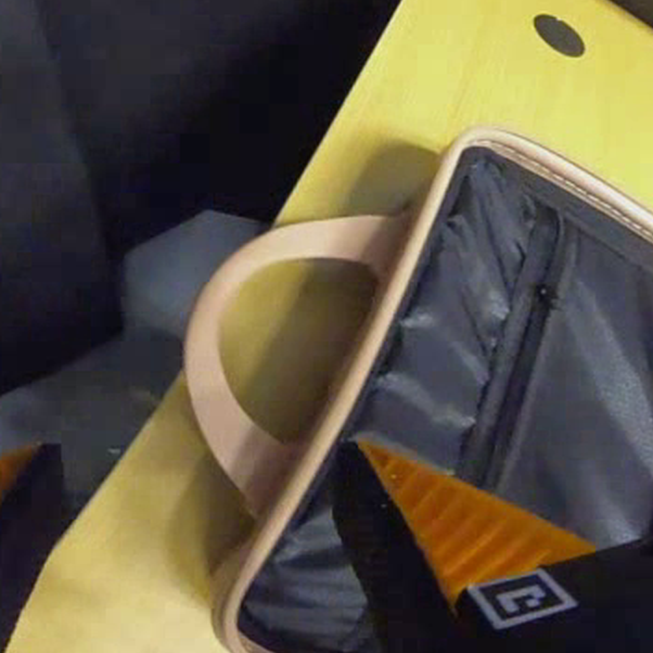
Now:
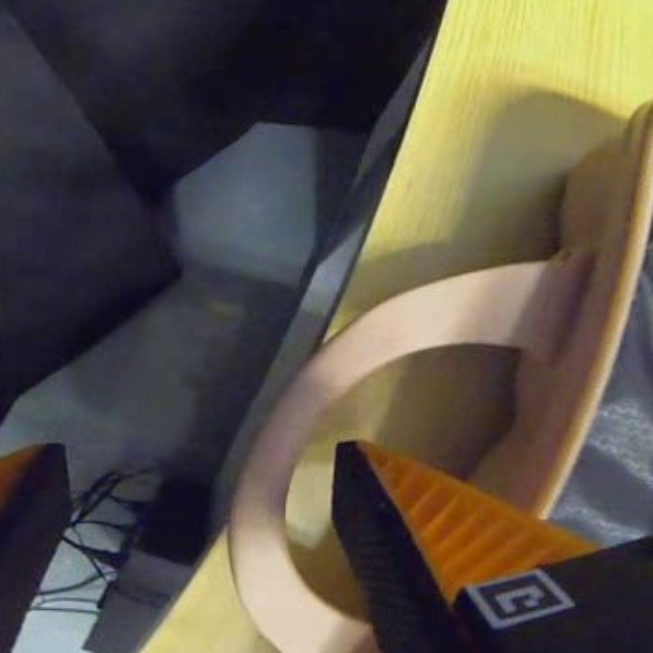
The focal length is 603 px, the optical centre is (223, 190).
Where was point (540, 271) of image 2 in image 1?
[381, 221]
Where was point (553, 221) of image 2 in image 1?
[406, 221]
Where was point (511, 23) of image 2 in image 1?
[395, 97]
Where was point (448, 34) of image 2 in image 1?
[347, 108]
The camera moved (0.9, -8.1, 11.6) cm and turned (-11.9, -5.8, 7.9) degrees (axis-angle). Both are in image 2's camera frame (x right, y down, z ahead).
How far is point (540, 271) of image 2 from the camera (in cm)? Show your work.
Match in image 1: (381, 221)
Lens distortion: too large to triangulate
Depth: about 16.1 cm
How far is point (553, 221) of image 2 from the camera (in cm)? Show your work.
Match in image 1: (406, 221)
Lens distortion: too large to triangulate
Depth: about 21.2 cm
